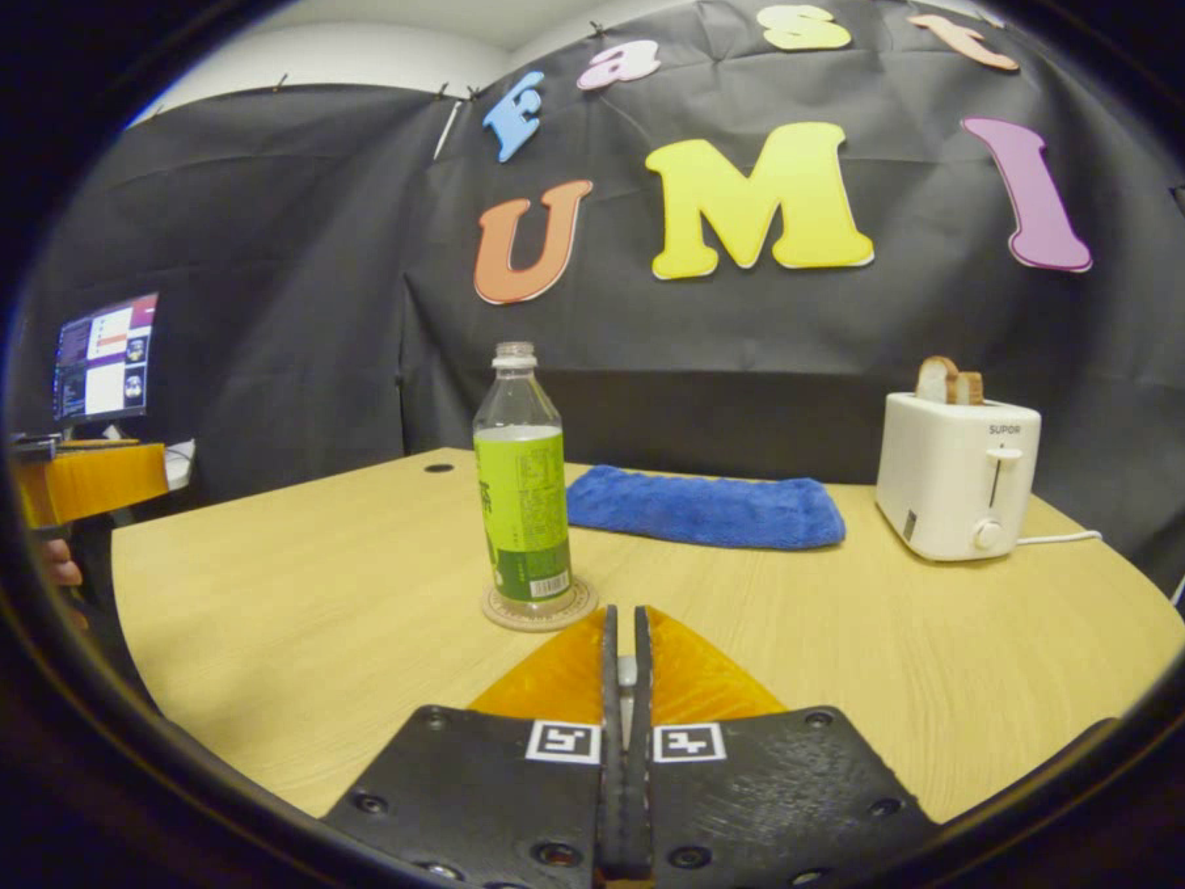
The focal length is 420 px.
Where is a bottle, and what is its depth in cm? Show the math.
Location: (515, 425)
Opposite edges: (480, 485), (564, 479)
Span in the image = sqrt((564 - 480)^2 + (485 - 479)^2) = 84 px
Physical span ≈ 5.4 cm
Distance = focal length * physical span / span in the image = 420 * 5.4 / 84 = 27.0 cm
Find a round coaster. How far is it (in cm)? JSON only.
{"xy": [498, 609], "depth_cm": 27.2}
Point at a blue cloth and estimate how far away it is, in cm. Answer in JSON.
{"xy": [730, 513], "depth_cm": 45.1}
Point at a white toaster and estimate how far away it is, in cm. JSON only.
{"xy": [958, 447], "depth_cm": 28.2}
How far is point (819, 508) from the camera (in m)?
0.435
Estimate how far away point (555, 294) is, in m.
0.753
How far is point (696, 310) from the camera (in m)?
0.629
